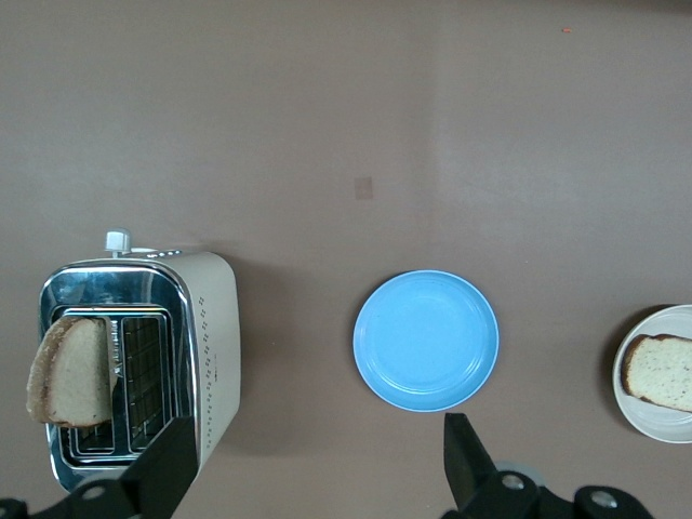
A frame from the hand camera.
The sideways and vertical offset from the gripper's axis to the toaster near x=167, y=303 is 0.167 metres left and 0.003 metres up.
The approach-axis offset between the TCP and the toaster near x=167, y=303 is 0.240 metres.
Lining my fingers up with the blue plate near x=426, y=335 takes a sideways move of 0.117 metres right.
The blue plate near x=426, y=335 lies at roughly 0.585 metres from the camera.
